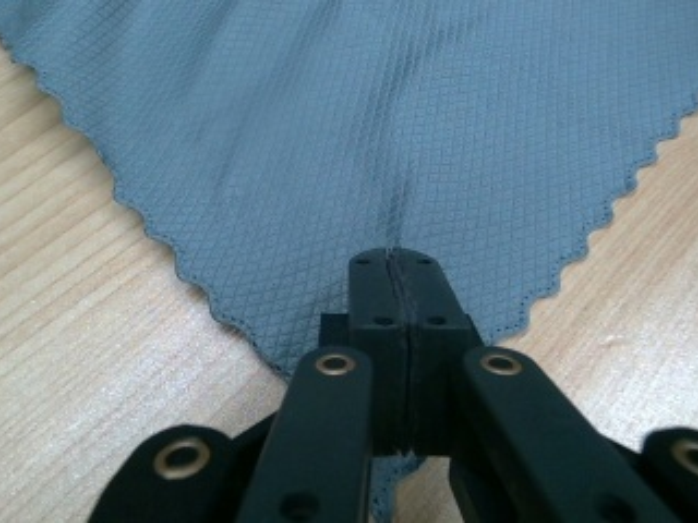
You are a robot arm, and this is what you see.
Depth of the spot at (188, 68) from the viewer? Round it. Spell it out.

fourteen centimetres

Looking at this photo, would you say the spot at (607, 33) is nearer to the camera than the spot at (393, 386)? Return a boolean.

false

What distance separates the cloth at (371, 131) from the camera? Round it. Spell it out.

thirteen centimetres

